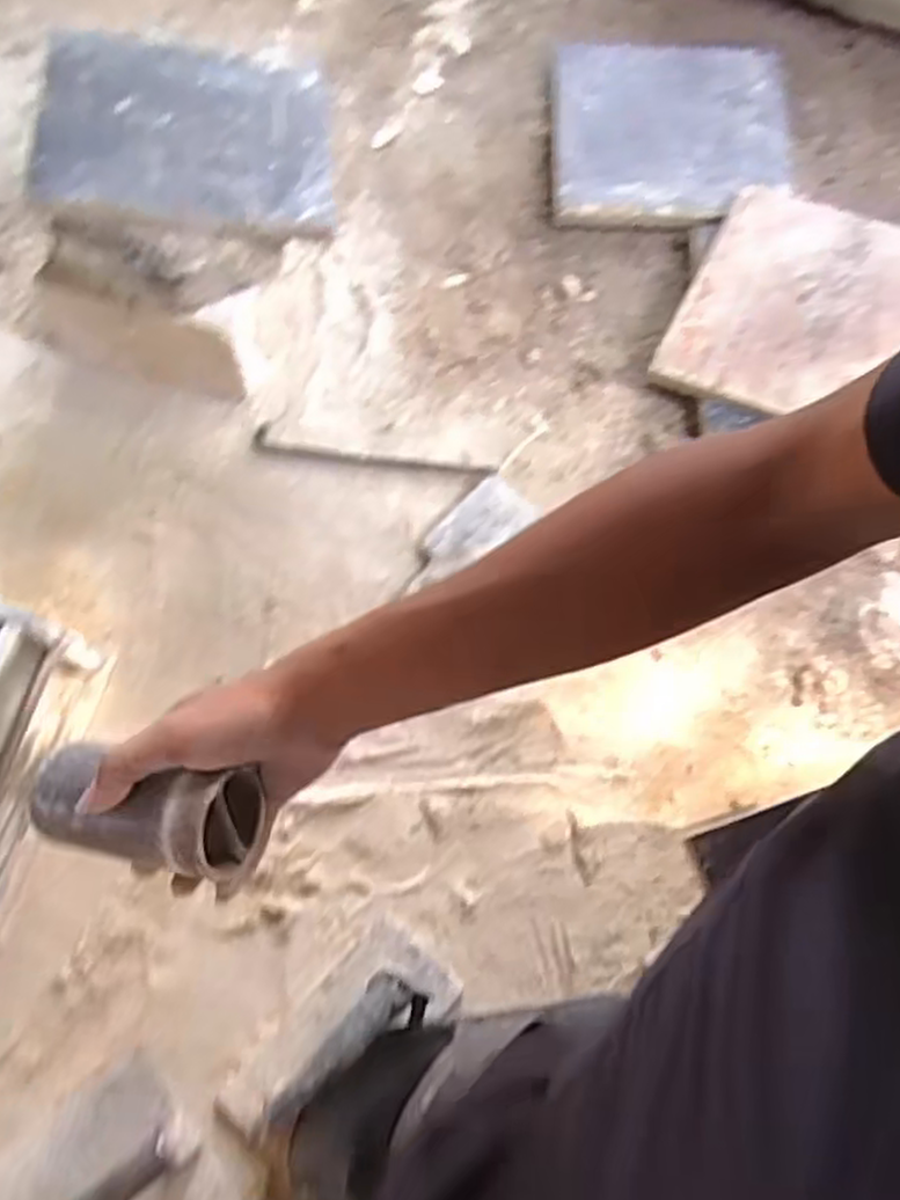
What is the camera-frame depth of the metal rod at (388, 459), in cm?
80.4
